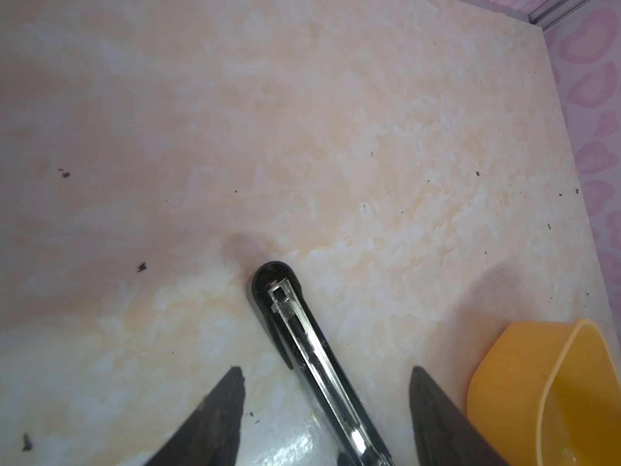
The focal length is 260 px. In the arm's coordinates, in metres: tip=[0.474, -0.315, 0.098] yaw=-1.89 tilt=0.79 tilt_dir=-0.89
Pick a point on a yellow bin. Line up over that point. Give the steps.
Yellow bin: pixel (527, 392)
Where the gripper would land: (258, 339)
Offset right in the picture ≈ 0.199 m
Offset up in the picture ≈ -0.048 m
Picture right, in the arm's axes = (cos(yaw), sin(yaw)) = (cos(-1.89), sin(-1.89)) = (-0.314, -0.949)
Picture up, in the arm's axes = (-sin(yaw), cos(yaw)) = (0.949, -0.314)
Move = offset right × picture right + offset up × picture up = 0.199 × (-0.314, -0.949) + (-0.048) × (0.949, -0.314) = (-0.108, -0.174) m
Goal = tip + move = (0.474, -0.315) + (-0.108, -0.174) = (0.366, -0.489) m
Distance to move = √((-0.108)² + (-0.174)²) = 0.205 m
Lined up before the move (within 0.02 m)? 0.205 ≥ 0.02, so no
